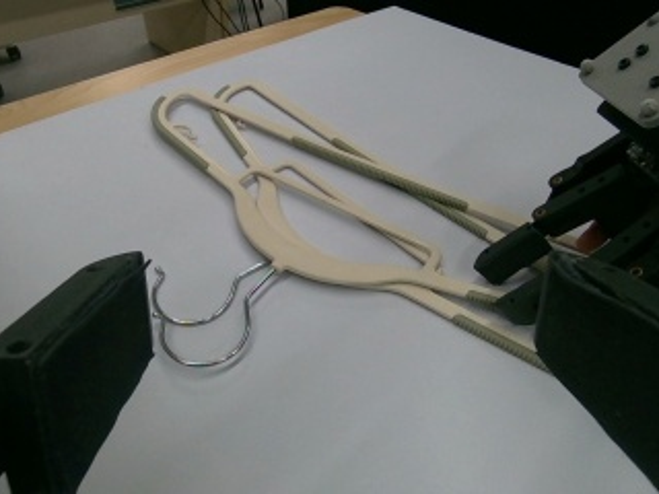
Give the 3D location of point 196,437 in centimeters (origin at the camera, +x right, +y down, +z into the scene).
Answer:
(-6.0, 8.6, 19.8)

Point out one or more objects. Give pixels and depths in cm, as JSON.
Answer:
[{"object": "hooks", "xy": [192, 324], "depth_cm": 24.0}]

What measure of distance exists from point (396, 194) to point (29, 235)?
9.95 inches

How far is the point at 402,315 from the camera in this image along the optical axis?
0.841ft

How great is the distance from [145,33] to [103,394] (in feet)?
7.54

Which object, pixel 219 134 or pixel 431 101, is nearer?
pixel 219 134

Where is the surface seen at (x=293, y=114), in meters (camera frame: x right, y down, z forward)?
(-0.033, -0.120, 0.401)

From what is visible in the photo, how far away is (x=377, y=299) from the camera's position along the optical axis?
0.26 m

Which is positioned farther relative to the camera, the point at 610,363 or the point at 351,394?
the point at 351,394

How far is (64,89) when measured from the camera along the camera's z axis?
1.491ft

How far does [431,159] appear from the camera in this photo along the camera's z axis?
1.211 ft

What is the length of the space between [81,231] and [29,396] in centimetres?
25.9

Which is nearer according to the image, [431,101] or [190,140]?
[190,140]

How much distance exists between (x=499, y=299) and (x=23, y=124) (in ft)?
1.42

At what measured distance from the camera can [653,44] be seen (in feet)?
0.66

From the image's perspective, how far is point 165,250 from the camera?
0.28 metres

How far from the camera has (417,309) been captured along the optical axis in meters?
0.26

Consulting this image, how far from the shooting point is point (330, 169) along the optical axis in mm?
350
